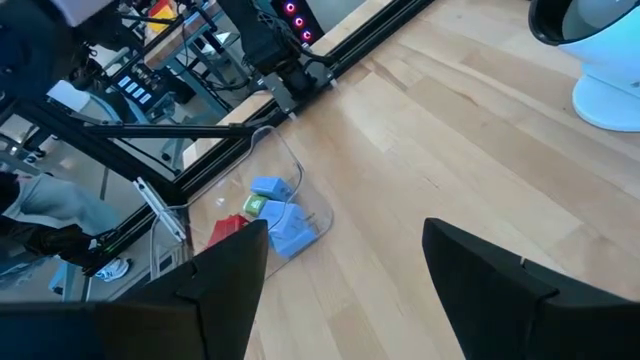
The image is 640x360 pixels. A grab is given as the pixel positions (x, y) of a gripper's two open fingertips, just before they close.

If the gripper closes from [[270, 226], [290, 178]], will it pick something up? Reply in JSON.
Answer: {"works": true}

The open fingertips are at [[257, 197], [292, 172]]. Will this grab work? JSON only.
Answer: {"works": false, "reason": "slips"}

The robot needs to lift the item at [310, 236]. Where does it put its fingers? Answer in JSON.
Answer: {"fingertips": [[262, 230], [302, 203]]}

